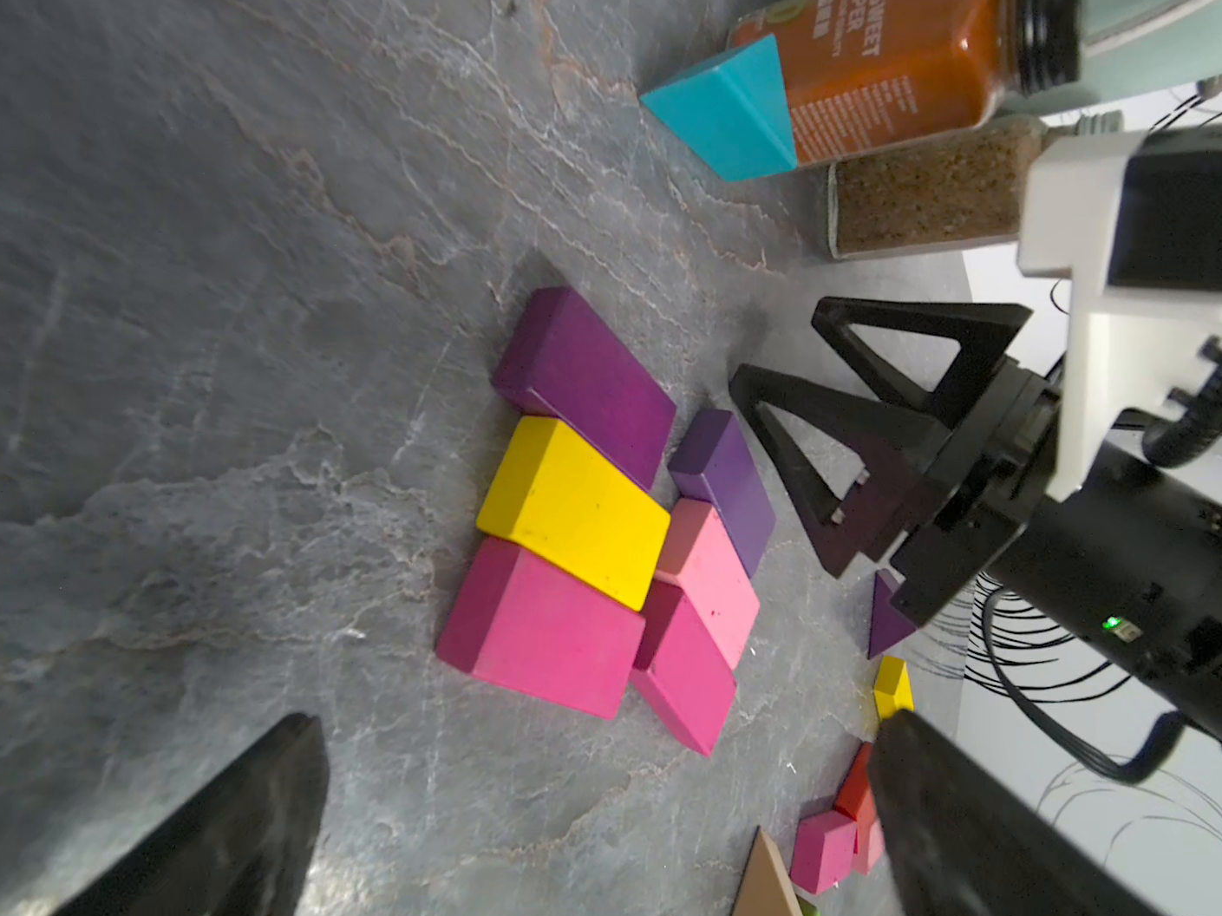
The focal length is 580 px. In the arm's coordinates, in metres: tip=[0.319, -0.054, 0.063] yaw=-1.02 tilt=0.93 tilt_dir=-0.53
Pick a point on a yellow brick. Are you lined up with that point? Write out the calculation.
Yellow brick: at (562, 503)
Going straight down, the gripper lands at: (403, 631)
Offset right in the picture ~ 0.036 m
Offset up in the picture ~ 0.022 m
Picture right, in the arm's axes = (cos(yaw), sin(yaw)) = (cos(-1.02), sin(-1.02)) = (0.523, -0.852)
Picture up, in the arm's axes = (-sin(yaw), cos(yaw)) = (0.852, 0.523)
Move = offset right * picture right + offset up * picture up = 0.036 * (0.523, -0.852) + 0.022 * (0.852, 0.523) = (0.038, -0.019) m
Goal = tip + move = (0.319, -0.054) + (0.038, -0.019) = (0.357, -0.073) m
Distance to move = sqrt(0.038**2 + (-0.019)**2) = 0.042 m
Lined up (within 0.02 m)? 0.042 >= 0.02, so no
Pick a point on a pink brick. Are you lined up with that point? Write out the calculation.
Pink brick: at (539, 633)
Going straight down, the gripper lands at: (403, 631)
Offset right in the picture ~ 0.028 m
Offset up in the picture ~ -0.006 m
Picture right, in the arm's axes = (cos(yaw), sin(yaw)) = (cos(-1.02), sin(-1.02)) = (0.523, -0.852)
Picture up, in the arm's axes = (-sin(yaw), cos(yaw)) = (0.852, 0.523)
Move = offset right * picture right + offset up * picture up = 0.028 * (0.523, -0.852) + (-0.006) * (0.852, 0.523) = (0.010, -0.027) m
Goal = tip + move = (0.319, -0.054) + (0.010, -0.027) = (0.329, -0.081) m
Distance to move = sqrt(0.010**2 + (-0.027)**2) = 0.029 m
Lined up (within 0.02 m)? 0.029 >= 0.02, so no
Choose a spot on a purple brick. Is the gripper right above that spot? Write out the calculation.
Purple brick: at (568, 373)
Going straight down, the gripper lands at: (403, 631)
Offset right in the picture ~ 0.039 m
Offset up in the picture ~ 0.054 m
Picture right, in the arm's axes = (cos(yaw), sin(yaw)) = (cos(-1.02), sin(-1.02)) = (0.523, -0.852)
Picture up, in the arm's axes = (-sin(yaw), cos(yaw)) = (0.852, 0.523)
Move = offset right * picture right + offset up * picture up = 0.039 * (0.523, -0.852) + 0.054 * (0.852, 0.523) = (0.066, -0.005) m
Goal = tip + move = (0.319, -0.054) + (0.066, -0.005) = (0.385, -0.059) m
Distance to move = sqrt(0.066**2 + (-0.005)**2) = 0.066 m
Lined up (within 0.02 m)? 0.066 >= 0.02, so no
